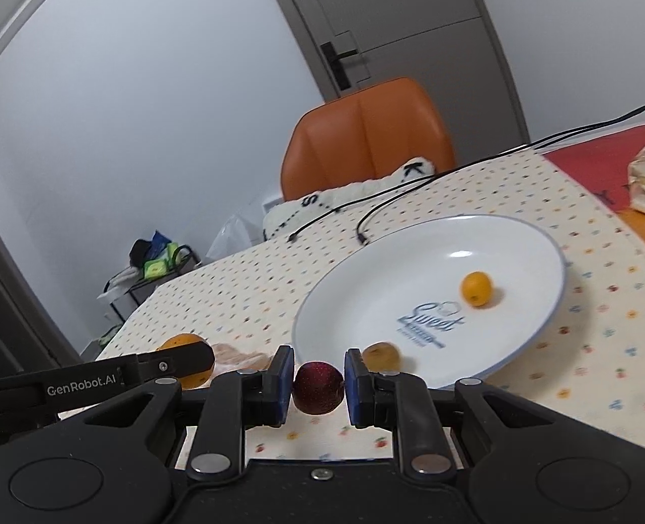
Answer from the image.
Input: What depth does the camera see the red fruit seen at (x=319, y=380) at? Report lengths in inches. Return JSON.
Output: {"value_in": 4.8}
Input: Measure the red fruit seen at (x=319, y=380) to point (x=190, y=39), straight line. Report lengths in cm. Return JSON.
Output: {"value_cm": 189.4}
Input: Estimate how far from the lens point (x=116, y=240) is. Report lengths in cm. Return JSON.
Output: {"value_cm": 207.7}
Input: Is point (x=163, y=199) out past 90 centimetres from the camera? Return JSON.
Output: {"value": true}
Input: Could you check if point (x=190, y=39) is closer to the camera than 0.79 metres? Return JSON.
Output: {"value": false}
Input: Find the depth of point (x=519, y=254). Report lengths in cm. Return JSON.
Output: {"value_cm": 26.4}
